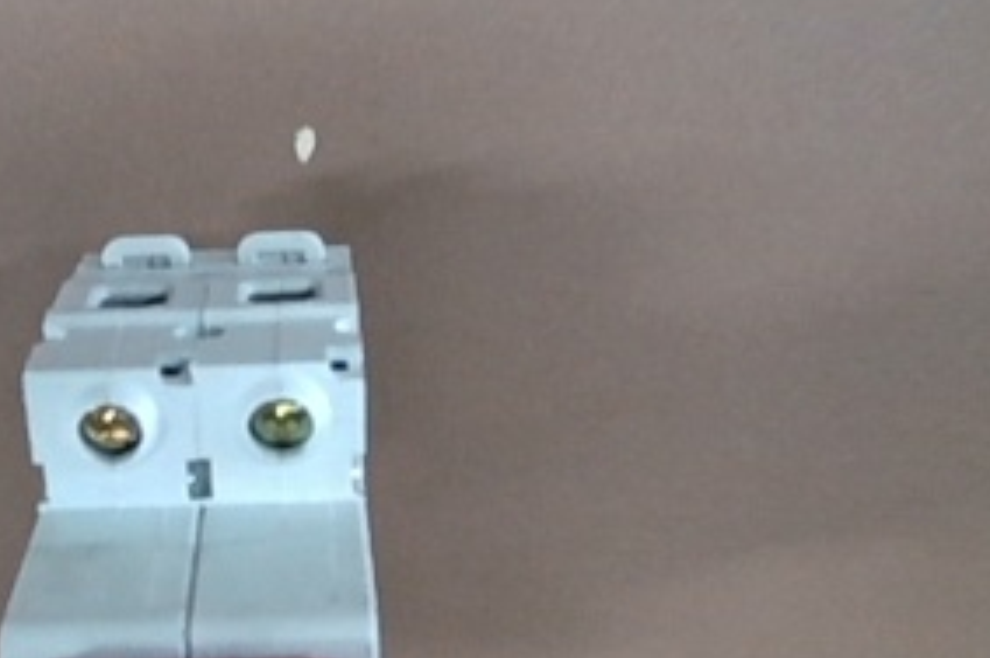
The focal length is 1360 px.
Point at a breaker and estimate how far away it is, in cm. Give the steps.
Location: (190, 638)
Edges: (3, 617), (374, 606)
Apparent size = √((374 − 3)² + (617 − 606)²) = 371 px
Actual size ≈ 3.6 cm
Distance = focal length × actual size / apparent size = 1360 × 3.6 / 371 = 13.2 cm
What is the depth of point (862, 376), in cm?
21.1
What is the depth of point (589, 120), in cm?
20.3
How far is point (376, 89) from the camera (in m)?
0.204
